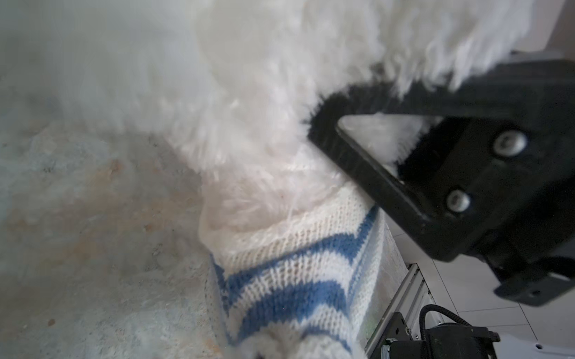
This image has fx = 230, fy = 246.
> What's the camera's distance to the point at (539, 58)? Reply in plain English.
The camera sees the point at (539, 58) at a depth of 6.6 cm.
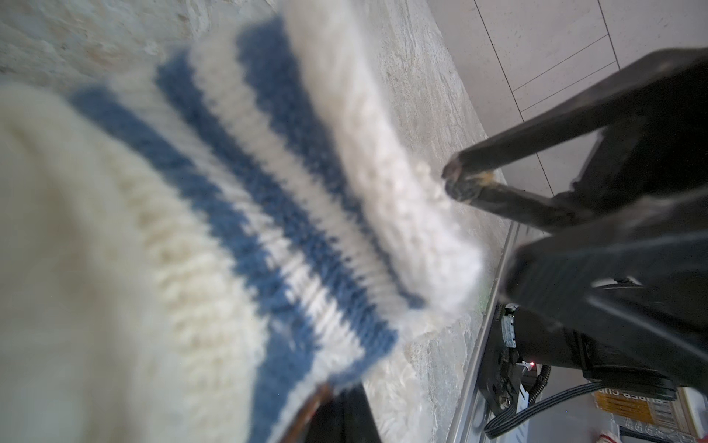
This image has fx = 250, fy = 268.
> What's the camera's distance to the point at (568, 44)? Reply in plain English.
The camera sees the point at (568, 44) at a depth of 38.4 cm.
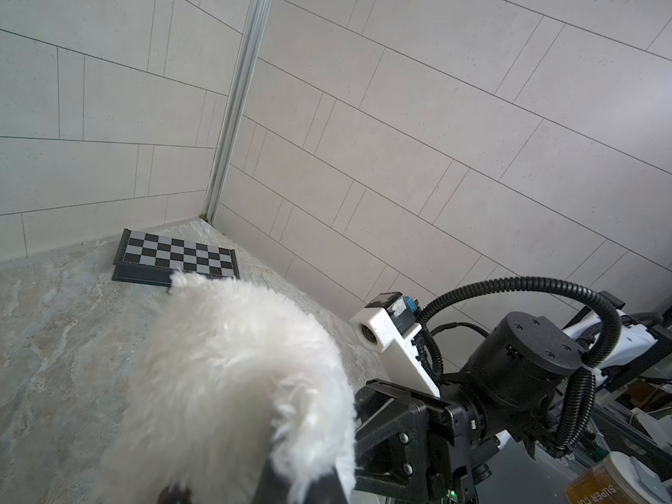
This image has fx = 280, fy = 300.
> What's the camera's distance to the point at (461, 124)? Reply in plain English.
The camera sees the point at (461, 124) at a depth of 64.3 cm.
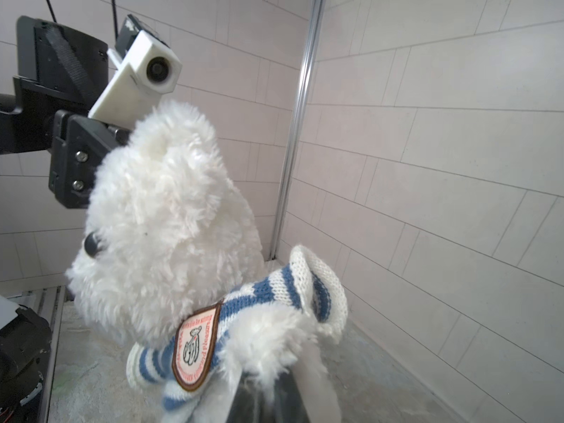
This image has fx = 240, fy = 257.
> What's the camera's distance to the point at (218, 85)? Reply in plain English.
The camera sees the point at (218, 85) at a depth of 73.4 cm.
